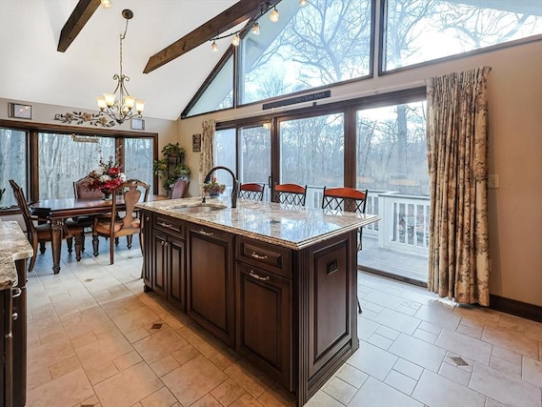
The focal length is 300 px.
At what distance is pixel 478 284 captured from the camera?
284 centimetres

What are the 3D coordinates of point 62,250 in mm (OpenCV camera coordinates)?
(-3382, 757, 4699)

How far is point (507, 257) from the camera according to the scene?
2.83 m

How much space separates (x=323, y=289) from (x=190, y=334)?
4.06 feet

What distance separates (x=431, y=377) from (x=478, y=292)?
1348 mm

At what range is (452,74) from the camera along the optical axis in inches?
116

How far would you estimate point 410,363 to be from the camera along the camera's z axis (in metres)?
2.06

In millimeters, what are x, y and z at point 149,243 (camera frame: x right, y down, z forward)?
(-1218, 399, 2924)

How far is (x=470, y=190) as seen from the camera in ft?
9.38

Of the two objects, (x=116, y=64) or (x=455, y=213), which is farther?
(x=116, y=64)

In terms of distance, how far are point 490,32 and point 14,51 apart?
5.95m

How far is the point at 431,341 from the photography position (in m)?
2.33

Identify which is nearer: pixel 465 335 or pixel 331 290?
pixel 331 290

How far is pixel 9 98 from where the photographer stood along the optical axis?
4.71m

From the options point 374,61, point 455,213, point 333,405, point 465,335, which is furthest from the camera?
point 374,61

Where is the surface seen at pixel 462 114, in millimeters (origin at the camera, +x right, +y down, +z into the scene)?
(1802, -836, 2884)

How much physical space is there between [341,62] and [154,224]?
125 inches

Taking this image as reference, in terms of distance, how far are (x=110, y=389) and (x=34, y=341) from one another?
3.15ft

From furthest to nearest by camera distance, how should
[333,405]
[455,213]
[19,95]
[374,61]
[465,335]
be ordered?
[19,95] → [374,61] → [455,213] → [465,335] → [333,405]

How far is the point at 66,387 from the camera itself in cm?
175

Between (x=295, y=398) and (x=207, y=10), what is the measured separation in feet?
17.5

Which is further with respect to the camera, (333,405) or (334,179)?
(334,179)

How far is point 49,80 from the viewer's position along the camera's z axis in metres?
4.81
